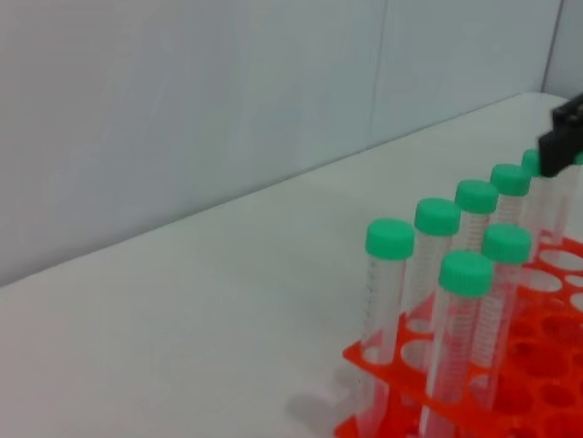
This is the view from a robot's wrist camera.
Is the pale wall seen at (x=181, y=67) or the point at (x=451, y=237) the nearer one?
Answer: the point at (x=451, y=237)
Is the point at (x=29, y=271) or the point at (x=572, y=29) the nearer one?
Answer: the point at (x=29, y=271)
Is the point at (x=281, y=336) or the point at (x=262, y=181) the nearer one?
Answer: the point at (x=281, y=336)
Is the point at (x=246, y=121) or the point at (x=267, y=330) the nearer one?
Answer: the point at (x=267, y=330)
